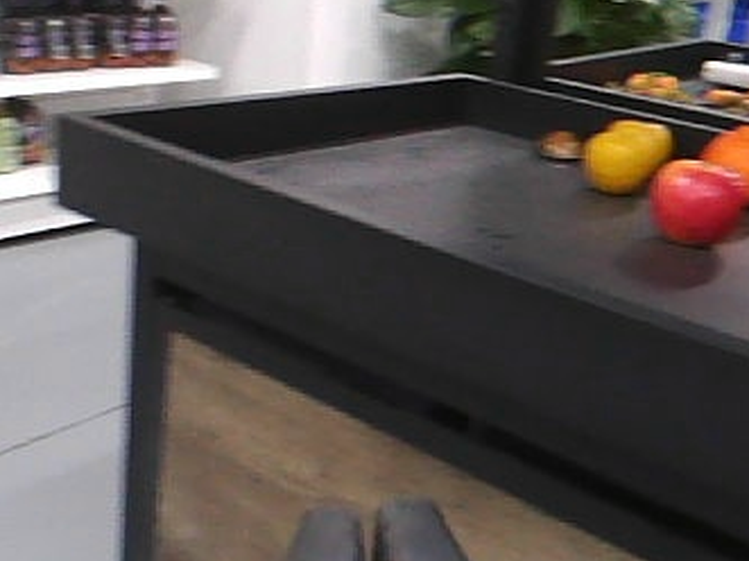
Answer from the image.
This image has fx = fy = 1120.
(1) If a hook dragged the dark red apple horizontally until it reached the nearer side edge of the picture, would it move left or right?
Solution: right
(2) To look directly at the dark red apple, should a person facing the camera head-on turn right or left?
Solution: left
